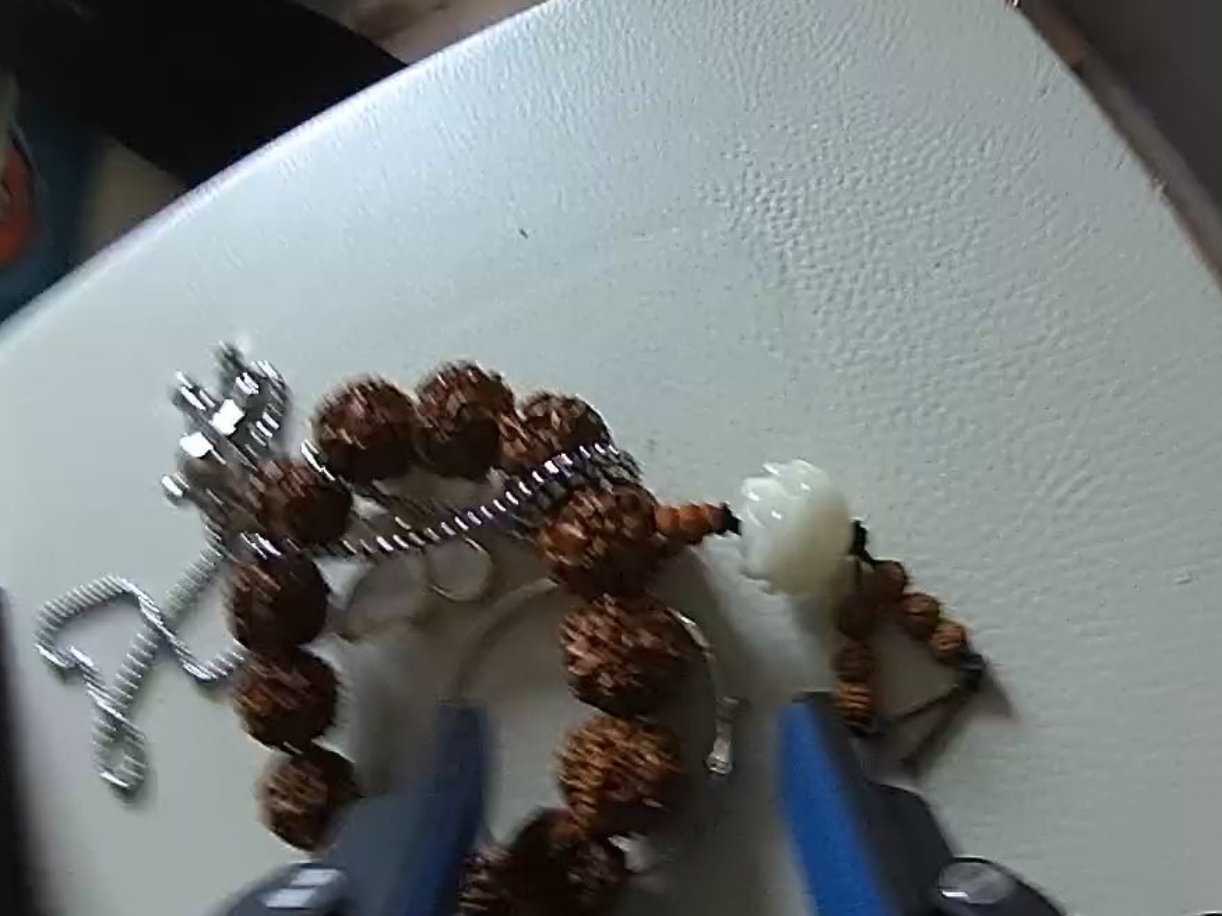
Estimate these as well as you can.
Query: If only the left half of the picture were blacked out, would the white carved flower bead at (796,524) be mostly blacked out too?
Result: no
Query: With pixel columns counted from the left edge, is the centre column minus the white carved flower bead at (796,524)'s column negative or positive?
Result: negative
